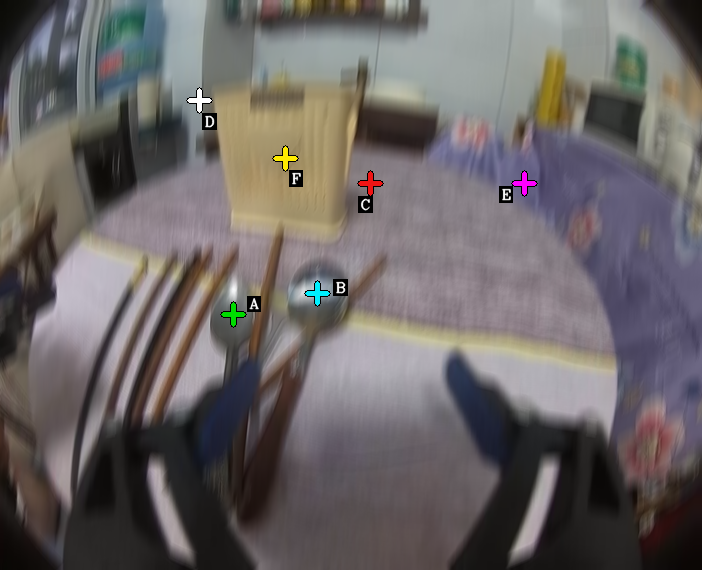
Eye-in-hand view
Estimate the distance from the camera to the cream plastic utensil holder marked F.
22.9 centimetres
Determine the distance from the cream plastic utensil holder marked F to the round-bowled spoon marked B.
14.0 centimetres
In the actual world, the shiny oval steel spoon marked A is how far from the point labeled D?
100.3 centimetres
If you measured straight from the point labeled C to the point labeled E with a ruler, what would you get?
63.8 centimetres
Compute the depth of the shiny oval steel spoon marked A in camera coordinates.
17.3 centimetres
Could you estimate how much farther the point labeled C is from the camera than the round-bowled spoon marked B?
23.8 centimetres
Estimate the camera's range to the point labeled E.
71.2 centimetres
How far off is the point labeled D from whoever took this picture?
70.9 centimetres
